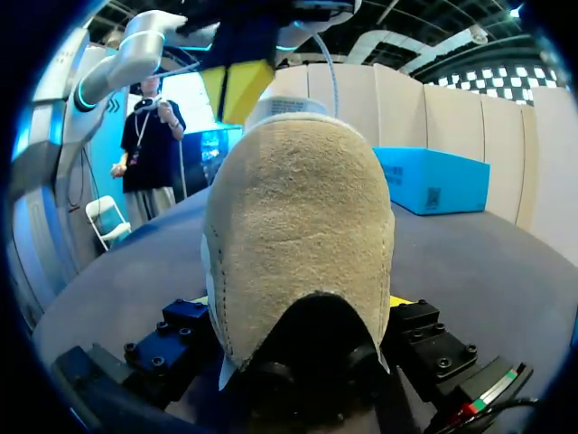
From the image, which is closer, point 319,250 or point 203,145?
point 319,250

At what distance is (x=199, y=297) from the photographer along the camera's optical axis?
15.5 centimetres

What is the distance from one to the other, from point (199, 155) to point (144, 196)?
107.6cm

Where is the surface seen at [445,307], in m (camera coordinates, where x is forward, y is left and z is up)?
(0.122, -0.129, -0.077)

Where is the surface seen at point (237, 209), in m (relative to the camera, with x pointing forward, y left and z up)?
(0.066, 0.024, 0.005)

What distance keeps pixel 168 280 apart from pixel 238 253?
7.08 inches

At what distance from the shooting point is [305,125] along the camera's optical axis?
0.065 m

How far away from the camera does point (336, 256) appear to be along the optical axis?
0.065m

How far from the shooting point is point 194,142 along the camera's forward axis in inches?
66.47

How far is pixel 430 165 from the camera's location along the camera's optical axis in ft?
1.017

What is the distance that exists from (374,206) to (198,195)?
0.711m

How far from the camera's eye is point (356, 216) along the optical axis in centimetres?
6.9

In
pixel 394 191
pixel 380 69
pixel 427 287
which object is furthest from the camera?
pixel 380 69

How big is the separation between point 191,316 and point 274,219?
62mm

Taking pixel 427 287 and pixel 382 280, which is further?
pixel 427 287

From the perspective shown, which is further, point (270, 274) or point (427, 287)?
point (427, 287)

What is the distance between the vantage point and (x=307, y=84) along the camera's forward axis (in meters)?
1.538

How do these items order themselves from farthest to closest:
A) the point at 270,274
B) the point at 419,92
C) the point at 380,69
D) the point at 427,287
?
the point at 419,92
the point at 380,69
the point at 427,287
the point at 270,274

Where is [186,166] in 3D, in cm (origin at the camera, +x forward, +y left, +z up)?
(161.3, 116.8, 56.4)

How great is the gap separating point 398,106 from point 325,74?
81.5 centimetres

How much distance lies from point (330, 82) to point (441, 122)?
1.377 metres

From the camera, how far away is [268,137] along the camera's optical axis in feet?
0.213

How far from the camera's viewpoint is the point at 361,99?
58.86 inches
